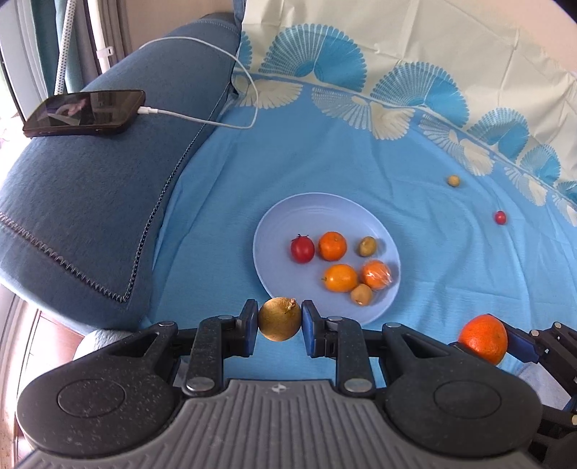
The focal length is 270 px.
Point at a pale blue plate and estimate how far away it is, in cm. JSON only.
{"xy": [289, 213], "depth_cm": 36.5}
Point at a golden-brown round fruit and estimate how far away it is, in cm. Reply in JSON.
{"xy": [280, 318], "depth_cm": 12.5}
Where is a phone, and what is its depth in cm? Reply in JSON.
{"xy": [85, 113], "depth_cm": 21.4}
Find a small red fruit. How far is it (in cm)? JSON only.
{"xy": [500, 217], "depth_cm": 44.1}
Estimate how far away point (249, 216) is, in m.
0.371
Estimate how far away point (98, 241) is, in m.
0.208
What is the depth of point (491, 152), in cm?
57.7
